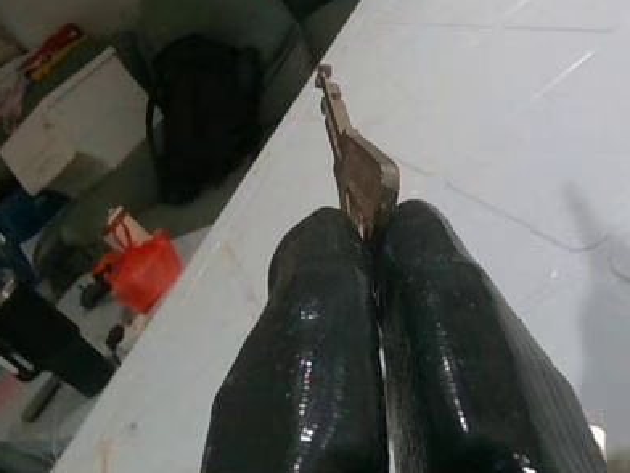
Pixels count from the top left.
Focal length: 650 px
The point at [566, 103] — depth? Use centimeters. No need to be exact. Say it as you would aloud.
twenty-eight centimetres
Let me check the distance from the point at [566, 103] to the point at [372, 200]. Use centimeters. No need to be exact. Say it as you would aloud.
twenty-two centimetres
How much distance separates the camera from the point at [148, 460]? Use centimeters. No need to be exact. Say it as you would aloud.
thirty centimetres
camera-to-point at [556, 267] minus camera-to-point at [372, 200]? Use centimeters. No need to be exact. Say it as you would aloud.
twelve centimetres
